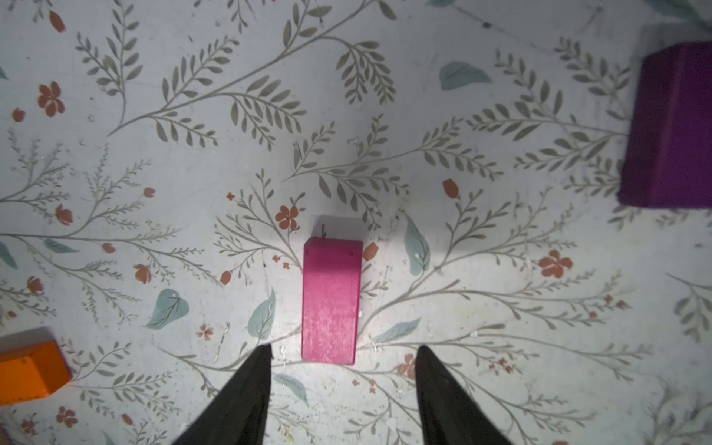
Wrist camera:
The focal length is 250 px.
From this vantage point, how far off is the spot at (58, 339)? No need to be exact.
Approx. 17 cm.

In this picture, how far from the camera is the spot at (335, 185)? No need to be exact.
Approx. 13 cm.

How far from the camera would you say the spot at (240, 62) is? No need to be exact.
Approx. 12 cm.

